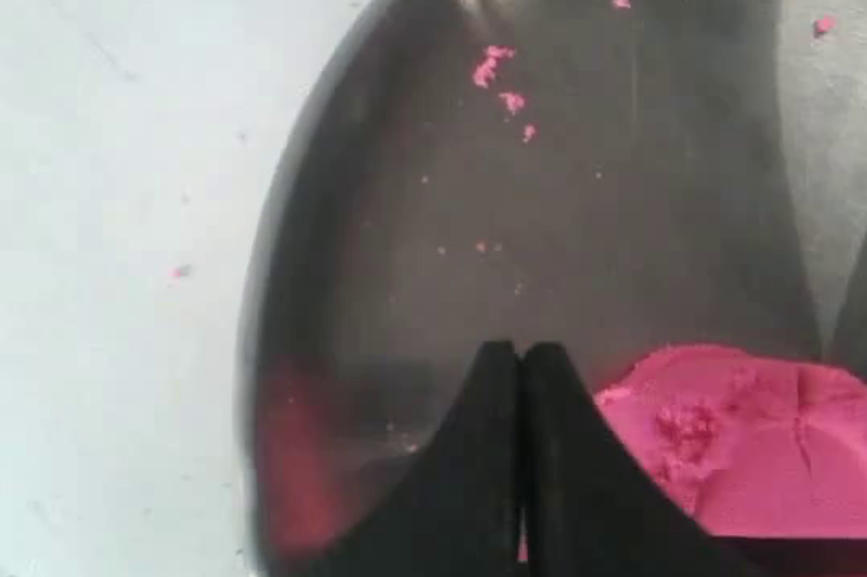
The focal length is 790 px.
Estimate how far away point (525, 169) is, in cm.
18.4
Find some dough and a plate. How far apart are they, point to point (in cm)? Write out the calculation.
Dough: at (772, 442), depth ≈ 14.6 cm
Plate: at (386, 129), depth ≈ 17.2 cm
Gap across the image ≈ 9.6 cm
Depth gap = 17.2 - 14.6 = 2.6 cm
Distance = sqrt(gap across the image^2 + depth gap^2) = sqrt(9.6^2 + 2.6^2) = 9.9 cm
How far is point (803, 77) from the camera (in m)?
0.213
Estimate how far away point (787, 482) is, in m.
0.145
